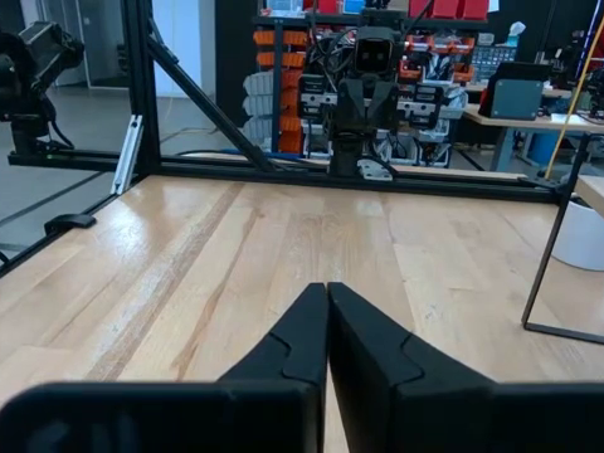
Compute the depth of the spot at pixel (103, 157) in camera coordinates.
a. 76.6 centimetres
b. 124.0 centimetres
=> a.
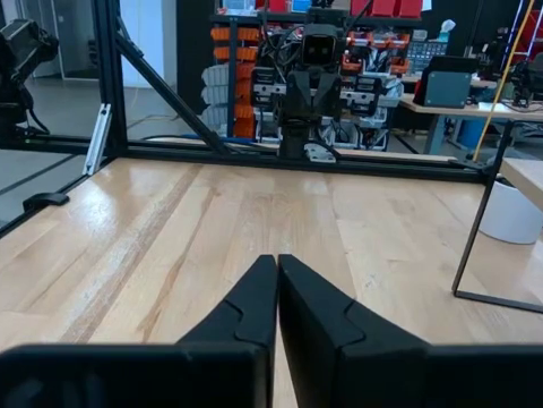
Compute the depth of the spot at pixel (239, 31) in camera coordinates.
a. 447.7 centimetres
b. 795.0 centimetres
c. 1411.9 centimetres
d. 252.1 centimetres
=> d.
